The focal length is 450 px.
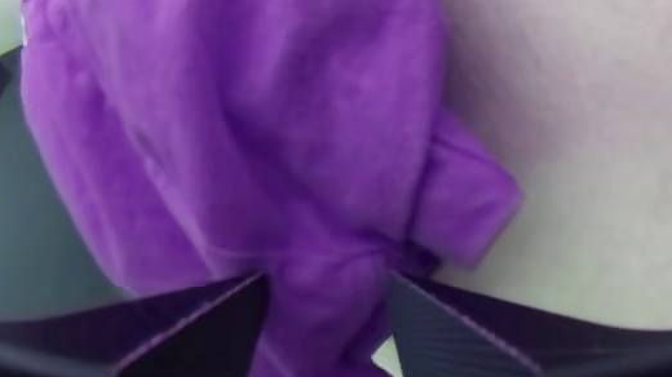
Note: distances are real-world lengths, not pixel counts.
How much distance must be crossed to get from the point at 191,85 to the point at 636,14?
11.1 centimetres

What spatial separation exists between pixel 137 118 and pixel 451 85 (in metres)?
0.095

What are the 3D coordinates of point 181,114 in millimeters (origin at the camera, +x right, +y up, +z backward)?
(-38, 18, -104)

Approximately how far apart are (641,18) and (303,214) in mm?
102

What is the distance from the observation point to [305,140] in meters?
0.107

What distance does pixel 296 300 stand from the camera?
0.395ft

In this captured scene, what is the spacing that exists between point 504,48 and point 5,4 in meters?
1.290

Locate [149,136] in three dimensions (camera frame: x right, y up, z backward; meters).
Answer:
(-0.051, 0.014, -0.113)

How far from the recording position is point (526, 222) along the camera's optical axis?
0.143 m

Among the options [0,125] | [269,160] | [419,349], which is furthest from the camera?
[0,125]

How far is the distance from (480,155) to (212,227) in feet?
0.225

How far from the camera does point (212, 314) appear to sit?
7.4cm

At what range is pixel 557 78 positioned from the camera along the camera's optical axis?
10.8 cm

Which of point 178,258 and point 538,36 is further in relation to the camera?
point 178,258

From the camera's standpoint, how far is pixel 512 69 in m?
0.117

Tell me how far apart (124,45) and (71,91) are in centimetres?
5.1

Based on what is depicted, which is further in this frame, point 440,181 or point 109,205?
point 109,205

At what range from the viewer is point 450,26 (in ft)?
0.406

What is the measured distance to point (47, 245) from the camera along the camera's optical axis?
1.338m

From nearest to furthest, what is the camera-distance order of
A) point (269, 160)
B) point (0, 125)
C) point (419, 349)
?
point (419, 349) → point (269, 160) → point (0, 125)

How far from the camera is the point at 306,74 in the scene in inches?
4.04

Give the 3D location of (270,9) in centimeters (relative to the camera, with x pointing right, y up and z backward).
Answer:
(-1.6, 4.3, -9.9)
